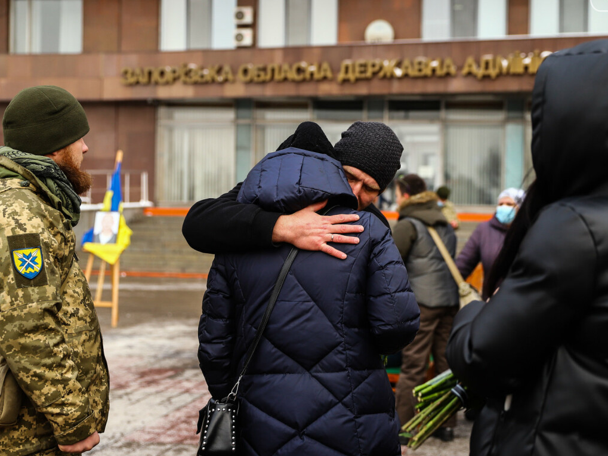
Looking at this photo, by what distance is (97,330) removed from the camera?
2.84 meters

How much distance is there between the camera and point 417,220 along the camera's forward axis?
5.78 m

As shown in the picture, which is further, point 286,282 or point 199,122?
point 199,122

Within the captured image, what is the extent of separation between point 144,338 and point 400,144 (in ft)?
24.1

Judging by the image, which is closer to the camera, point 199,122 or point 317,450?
point 317,450

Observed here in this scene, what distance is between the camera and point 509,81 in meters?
22.3

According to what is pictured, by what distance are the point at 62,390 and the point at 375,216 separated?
3.98 feet

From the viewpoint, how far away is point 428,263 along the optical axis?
18.7 feet

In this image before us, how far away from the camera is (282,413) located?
2414mm

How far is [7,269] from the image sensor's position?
246 centimetres

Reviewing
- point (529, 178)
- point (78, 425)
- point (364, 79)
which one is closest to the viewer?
point (529, 178)

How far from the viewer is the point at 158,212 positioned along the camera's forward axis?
24928mm

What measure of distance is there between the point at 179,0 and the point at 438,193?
17667 mm

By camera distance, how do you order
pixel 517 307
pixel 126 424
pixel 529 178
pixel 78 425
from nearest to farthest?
pixel 517 307
pixel 529 178
pixel 78 425
pixel 126 424

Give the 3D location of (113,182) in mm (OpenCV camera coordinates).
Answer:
(-2690, -635, 10696)

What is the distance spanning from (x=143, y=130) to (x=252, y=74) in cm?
443

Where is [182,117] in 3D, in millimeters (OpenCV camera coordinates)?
(-4145, -3755, 25790)

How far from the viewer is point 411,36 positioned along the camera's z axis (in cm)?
2405

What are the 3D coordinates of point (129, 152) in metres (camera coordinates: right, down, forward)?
(-5.95, -2.57, 25.83)

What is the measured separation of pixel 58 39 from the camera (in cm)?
2633

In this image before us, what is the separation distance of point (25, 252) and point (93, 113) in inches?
964

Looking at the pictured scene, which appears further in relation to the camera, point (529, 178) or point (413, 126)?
point (413, 126)

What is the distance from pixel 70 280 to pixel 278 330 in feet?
2.67
